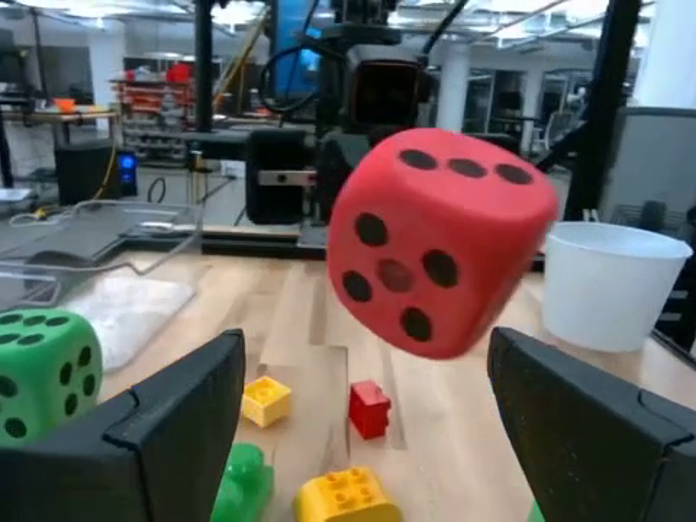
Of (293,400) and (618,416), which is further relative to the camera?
(293,400)

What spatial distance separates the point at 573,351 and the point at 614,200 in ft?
6.198

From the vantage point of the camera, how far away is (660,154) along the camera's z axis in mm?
1984

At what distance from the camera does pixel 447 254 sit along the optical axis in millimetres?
180

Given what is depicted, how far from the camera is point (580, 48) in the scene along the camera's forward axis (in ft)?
14.831

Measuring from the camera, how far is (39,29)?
182.11 inches

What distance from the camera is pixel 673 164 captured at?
1933 millimetres

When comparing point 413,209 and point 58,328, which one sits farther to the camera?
point 58,328

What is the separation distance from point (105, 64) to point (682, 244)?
18.492 feet

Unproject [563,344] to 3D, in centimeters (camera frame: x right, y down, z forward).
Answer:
(24.6, 9.6, 54.6)

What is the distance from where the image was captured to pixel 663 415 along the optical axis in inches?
2.60

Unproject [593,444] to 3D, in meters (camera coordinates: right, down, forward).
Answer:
(0.037, 0.028, 0.072)

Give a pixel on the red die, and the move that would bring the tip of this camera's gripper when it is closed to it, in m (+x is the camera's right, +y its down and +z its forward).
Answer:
(432, 238), offset (0.027, -0.029, 0.072)

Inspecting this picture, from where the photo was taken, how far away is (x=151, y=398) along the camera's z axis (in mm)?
70

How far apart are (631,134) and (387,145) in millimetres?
2314

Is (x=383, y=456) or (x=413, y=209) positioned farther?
(x=383, y=456)

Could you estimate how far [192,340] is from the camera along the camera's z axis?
1.623 ft

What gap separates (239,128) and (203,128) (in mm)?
100
